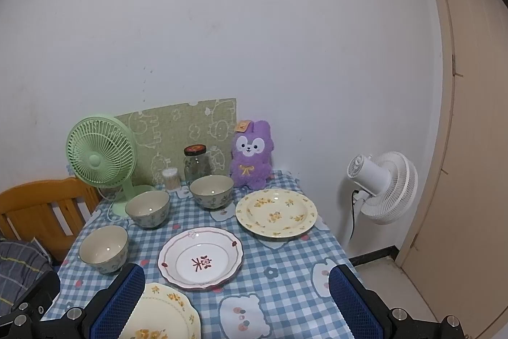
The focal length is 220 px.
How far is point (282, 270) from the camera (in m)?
0.43
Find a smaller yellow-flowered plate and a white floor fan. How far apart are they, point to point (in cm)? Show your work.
Smaller yellow-flowered plate: pixel (276, 212), depth ~ 58.7 cm
White floor fan: pixel (383, 186), depth ~ 66.8 cm
Offset in the image plane ~ 42.3 cm
Depth offset = 66.8 - 58.7 = 8.1 cm
Straight-line distance = sqrt(offset in the image plane**2 + depth offset**2) = sqrt(42.3**2 + 8.1**2) = 43.1 cm
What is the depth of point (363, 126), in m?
0.76
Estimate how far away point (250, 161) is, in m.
0.67
